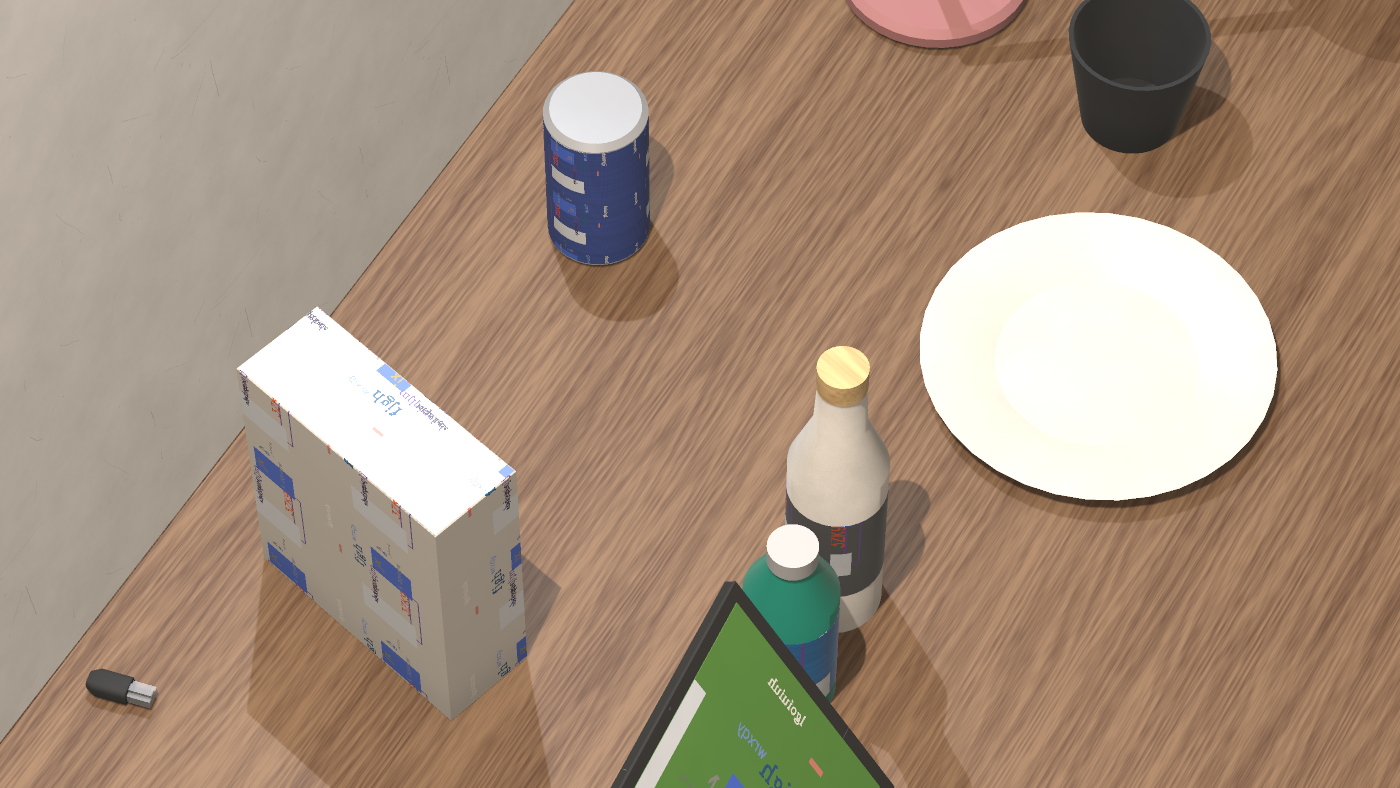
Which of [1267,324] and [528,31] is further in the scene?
[528,31]

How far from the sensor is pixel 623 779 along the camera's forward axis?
2.319 meters

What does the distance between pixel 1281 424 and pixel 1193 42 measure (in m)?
0.272

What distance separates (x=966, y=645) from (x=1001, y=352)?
0.716 feet

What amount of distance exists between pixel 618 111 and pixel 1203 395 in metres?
0.407

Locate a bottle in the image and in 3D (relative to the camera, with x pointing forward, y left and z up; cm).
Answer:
[843, 483], at (244.8, -8.3, -5.1)

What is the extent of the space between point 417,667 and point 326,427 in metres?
0.182

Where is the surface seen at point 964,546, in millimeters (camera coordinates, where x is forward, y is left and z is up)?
(2605, -162, -93)

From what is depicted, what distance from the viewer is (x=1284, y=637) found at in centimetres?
256.7

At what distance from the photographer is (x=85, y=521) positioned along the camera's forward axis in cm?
336.5

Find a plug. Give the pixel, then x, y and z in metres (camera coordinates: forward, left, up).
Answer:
(120,688), at (2.529, 0.344, -0.175)

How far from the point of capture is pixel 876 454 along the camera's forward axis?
245.3 centimetres

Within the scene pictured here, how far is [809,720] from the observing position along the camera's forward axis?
243.7 cm

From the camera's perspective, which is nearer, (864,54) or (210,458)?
(864,54)

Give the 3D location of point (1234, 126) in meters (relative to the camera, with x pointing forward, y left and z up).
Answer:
(2.800, -0.352, 0.176)

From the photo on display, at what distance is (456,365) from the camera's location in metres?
2.684

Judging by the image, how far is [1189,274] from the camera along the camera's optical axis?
2.713m

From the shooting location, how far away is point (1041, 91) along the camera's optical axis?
281.7 cm

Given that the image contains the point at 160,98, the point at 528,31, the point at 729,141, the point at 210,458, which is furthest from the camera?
the point at 528,31
